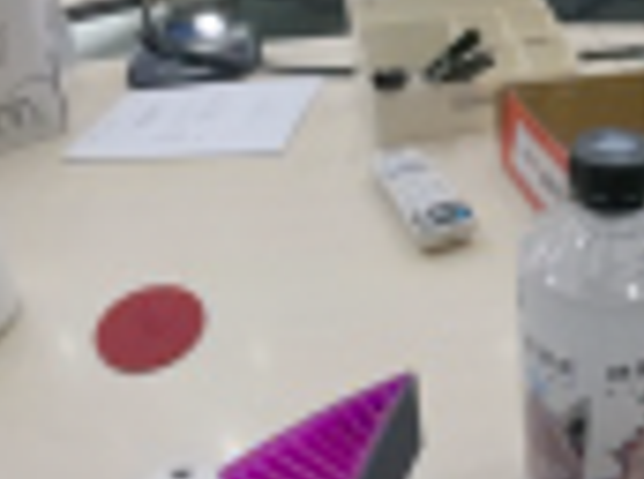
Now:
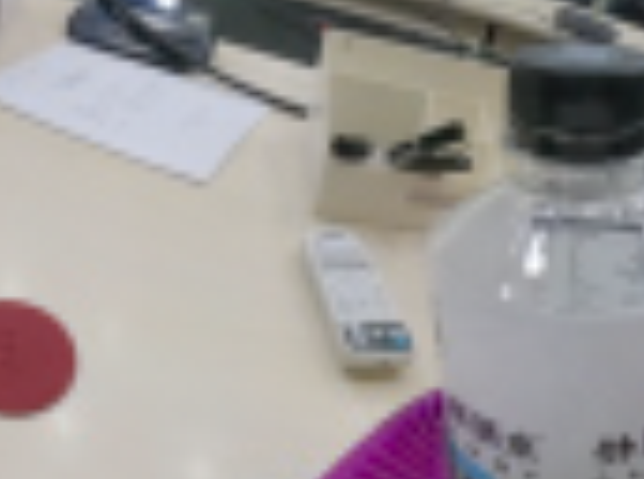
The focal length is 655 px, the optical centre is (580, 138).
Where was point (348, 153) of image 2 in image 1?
[389, 84]
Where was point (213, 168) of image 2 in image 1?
[286, 138]
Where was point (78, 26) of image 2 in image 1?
[137, 75]
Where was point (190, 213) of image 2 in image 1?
[276, 177]
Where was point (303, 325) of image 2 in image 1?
[385, 228]
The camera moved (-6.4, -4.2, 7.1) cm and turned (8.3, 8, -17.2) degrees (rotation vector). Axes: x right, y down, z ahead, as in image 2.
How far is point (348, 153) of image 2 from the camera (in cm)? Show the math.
Same point in image 1: (389, 84)
Lens distortion: too large to triangulate
Estimated depth ≈ 49.8 cm
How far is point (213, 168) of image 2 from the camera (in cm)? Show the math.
Same point in image 1: (286, 138)
Lens distortion: too large to triangulate
Estimated depth ≈ 51.5 cm
